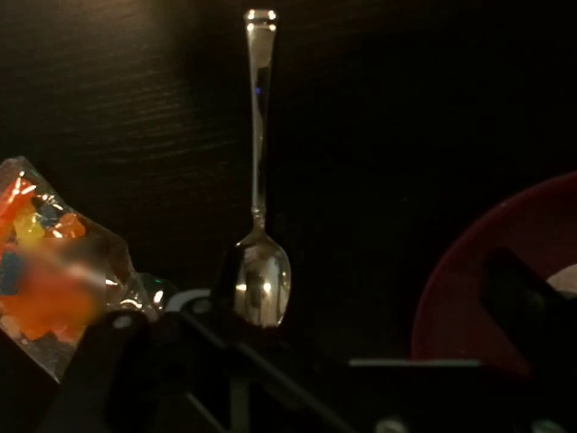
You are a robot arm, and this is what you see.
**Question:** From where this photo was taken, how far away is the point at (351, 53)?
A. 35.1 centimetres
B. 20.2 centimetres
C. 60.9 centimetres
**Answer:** B. 20.2 centimetres

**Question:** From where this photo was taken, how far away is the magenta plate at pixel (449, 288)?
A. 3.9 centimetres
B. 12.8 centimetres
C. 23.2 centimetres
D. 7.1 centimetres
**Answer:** C. 23.2 centimetres

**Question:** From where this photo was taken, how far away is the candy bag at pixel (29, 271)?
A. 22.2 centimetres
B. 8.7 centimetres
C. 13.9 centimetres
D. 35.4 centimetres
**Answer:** A. 22.2 centimetres

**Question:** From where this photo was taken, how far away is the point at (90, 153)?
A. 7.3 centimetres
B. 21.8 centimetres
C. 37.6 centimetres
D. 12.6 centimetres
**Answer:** B. 21.8 centimetres

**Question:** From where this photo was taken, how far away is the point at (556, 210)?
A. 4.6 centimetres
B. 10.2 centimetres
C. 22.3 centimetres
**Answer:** C. 22.3 centimetres

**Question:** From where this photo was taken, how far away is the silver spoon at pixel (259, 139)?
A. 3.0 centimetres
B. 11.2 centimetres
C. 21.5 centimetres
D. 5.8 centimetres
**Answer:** C. 21.5 centimetres

